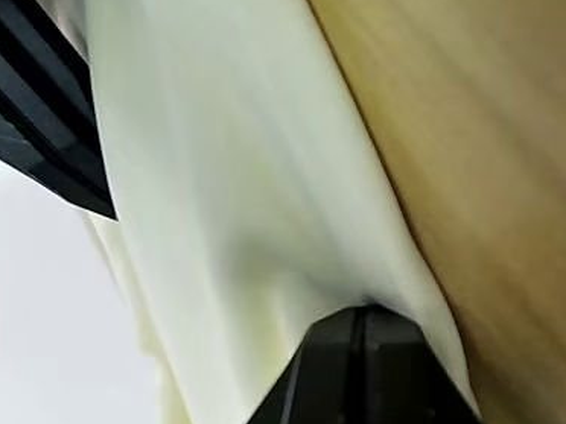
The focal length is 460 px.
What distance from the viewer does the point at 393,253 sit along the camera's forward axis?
0.076 meters

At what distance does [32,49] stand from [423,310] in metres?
0.114

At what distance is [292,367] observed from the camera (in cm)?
7.1

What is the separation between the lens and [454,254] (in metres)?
0.072

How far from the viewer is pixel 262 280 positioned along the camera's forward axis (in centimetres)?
10.4

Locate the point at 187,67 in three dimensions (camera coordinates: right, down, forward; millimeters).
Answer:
(-19, -29, 103)

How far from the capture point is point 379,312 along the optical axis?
0.080 meters

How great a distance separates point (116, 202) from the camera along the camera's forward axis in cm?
13.8

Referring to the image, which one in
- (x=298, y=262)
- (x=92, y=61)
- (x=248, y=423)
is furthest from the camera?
(x=92, y=61)

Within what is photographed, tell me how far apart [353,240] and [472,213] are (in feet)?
0.075

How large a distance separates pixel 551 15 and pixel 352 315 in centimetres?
5.4

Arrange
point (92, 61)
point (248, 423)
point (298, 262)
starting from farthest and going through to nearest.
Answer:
1. point (92, 61)
2. point (298, 262)
3. point (248, 423)

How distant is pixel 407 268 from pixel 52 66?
106mm

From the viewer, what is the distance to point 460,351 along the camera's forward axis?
0.071 metres

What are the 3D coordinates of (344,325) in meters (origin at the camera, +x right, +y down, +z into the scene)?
(0.011, 0.020, 0.078)

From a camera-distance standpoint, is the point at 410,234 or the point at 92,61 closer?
the point at 410,234

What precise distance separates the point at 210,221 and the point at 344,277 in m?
0.037

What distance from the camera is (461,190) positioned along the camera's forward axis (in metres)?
0.067

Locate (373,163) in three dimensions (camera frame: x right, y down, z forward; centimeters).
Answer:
(1.5, -0.8, 7.5)

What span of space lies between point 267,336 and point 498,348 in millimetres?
54

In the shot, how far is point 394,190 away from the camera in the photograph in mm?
76

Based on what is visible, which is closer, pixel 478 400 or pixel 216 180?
pixel 478 400

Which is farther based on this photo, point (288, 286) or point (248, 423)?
point (288, 286)
